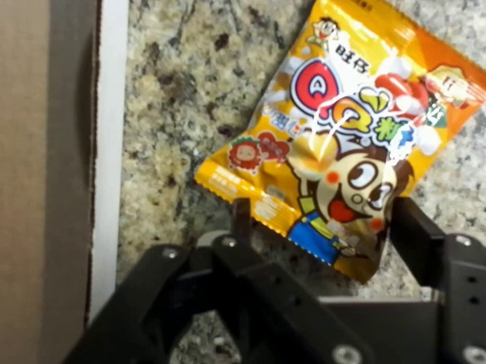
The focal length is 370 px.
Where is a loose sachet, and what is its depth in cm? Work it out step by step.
Pixel: (336, 137)
Edges: (278, 233), (415, 25)
Size in pixels = √((415 - 278)² + (233 - 25)²) = 249 px
Physical size ≈ 10.0 cm
Distance from the camera = focal length · physical size / size in pixels = 370 · 10.0 / 249 = 14.9 cm
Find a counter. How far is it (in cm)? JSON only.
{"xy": [178, 91], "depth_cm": 17.6}
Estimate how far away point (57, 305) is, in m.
0.180
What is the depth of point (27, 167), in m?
0.175
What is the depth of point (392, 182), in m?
0.151
